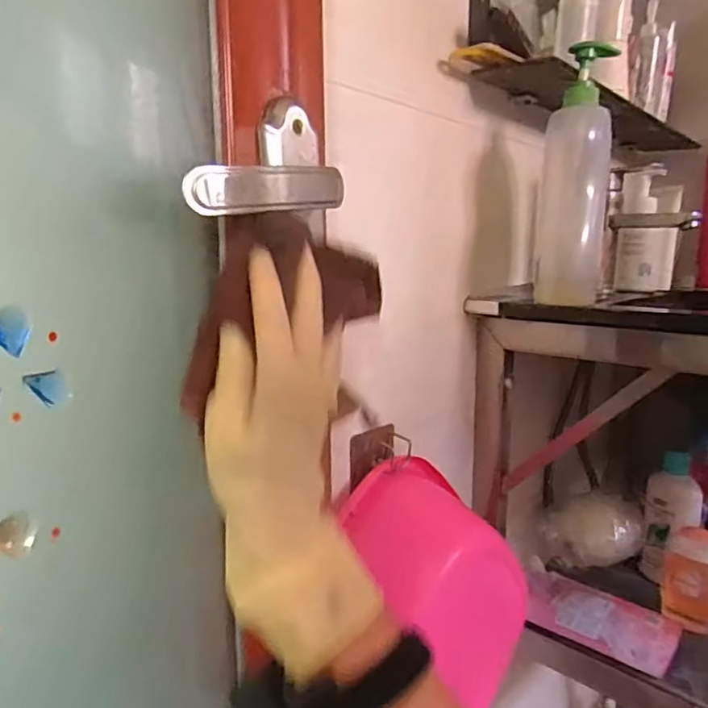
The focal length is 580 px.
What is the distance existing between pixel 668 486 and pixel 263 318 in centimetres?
69.7

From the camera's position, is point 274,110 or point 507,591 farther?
point 507,591

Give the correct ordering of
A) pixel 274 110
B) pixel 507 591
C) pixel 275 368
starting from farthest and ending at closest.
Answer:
pixel 507 591
pixel 274 110
pixel 275 368

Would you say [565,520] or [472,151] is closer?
[472,151]

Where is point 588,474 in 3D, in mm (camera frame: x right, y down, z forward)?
(397, 204, 976)

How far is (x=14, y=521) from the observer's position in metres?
0.252

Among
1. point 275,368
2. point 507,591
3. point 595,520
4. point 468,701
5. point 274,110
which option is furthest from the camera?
point 595,520

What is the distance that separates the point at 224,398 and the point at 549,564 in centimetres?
67.3

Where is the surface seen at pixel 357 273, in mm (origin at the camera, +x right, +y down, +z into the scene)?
(2, -47, 338)

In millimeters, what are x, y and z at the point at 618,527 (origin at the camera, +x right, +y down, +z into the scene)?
(369, 242, 801)

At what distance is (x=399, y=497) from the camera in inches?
20.78

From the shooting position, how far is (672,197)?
92.2cm

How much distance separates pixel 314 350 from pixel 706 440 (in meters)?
0.708

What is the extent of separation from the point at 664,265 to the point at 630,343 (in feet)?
0.513

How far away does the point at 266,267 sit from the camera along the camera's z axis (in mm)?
310

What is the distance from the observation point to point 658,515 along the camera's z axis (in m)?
0.783

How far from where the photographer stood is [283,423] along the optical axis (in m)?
0.297

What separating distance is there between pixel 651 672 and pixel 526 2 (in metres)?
0.815

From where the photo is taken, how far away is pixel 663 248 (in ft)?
2.964

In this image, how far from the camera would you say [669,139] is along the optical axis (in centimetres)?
90.6

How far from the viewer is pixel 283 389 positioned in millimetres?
301

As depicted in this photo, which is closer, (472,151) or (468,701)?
(468,701)

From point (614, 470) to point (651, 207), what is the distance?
423mm
